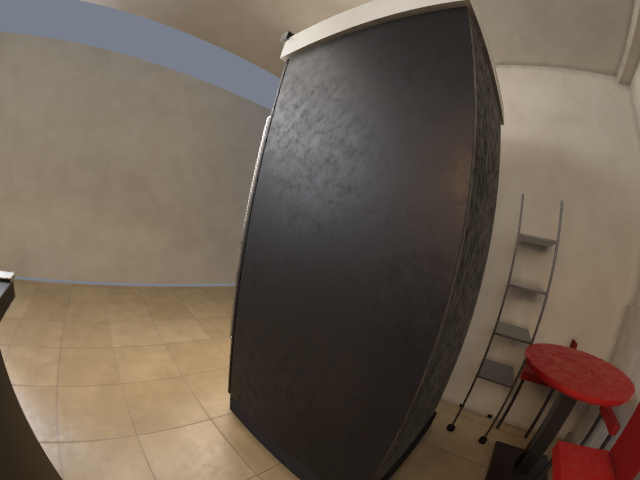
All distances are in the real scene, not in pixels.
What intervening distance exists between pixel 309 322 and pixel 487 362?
4.784 feet

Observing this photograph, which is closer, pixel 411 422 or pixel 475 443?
pixel 411 422

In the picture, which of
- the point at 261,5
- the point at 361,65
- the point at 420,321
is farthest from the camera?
the point at 261,5

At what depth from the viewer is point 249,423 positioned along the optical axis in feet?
3.65

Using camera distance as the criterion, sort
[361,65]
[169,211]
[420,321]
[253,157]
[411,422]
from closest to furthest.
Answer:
[420,321] → [411,422] → [361,65] → [169,211] → [253,157]

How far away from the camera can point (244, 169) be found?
11.985 feet

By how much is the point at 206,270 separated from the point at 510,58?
433.8 cm

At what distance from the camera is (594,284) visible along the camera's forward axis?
0.99m

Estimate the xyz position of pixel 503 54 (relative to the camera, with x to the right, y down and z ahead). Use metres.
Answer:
(1.484, -1.501, 1.317)

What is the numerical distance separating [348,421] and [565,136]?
221.8 centimetres

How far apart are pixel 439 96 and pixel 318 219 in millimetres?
568

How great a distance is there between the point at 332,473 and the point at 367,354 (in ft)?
1.97

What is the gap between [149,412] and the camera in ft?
3.22

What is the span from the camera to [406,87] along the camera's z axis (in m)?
0.69

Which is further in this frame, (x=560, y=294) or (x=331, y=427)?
(x=560, y=294)

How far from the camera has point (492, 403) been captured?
53.70 inches

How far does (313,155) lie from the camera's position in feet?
3.07

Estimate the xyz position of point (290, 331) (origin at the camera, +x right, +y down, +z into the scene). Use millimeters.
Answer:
(-113, 351, 942)

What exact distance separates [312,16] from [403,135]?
1.75 metres

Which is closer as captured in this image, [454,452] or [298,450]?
[298,450]

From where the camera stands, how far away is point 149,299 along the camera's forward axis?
7.967 feet

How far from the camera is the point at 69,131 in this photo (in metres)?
1.74

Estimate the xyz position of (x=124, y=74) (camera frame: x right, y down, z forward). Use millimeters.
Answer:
(-2386, -2020, 2032)
